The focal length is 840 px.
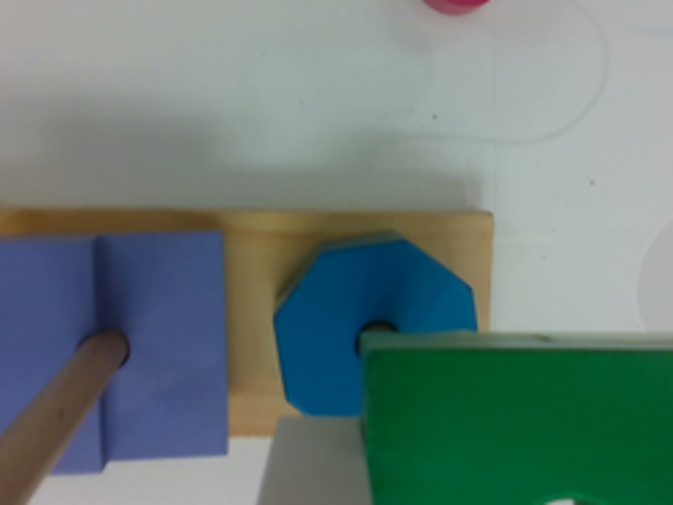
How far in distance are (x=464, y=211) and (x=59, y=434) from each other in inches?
7.20

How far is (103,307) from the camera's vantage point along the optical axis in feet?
0.91

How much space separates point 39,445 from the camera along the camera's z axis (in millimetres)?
193

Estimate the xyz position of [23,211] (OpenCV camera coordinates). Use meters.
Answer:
(-0.112, -0.015, 0.306)

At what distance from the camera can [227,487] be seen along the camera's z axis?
34.2cm

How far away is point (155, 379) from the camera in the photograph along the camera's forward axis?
0.28 meters

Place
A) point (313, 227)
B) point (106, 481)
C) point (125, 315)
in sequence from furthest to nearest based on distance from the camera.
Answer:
point (106, 481), point (313, 227), point (125, 315)

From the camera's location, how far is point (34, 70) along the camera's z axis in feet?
1.04

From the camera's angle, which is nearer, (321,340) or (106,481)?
(321,340)

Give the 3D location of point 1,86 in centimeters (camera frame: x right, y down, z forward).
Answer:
(-12.5, -6.2, 31.6)

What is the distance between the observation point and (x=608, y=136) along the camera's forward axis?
13.05 inches

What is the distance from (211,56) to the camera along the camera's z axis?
31.9cm

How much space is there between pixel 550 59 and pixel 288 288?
0.446 ft

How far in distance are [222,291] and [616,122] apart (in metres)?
0.17

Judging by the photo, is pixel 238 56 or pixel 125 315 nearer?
pixel 125 315

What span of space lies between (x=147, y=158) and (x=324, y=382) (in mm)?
110

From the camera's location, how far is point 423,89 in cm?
32.5

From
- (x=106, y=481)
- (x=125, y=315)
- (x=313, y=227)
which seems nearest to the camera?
(x=125, y=315)

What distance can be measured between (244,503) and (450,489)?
9.81 inches

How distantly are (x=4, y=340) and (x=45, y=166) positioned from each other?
3.07 inches

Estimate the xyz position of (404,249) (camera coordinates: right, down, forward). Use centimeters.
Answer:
(2.3, -0.1, 28.7)

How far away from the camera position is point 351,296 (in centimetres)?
28.7

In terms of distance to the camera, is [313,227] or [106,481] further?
[106,481]
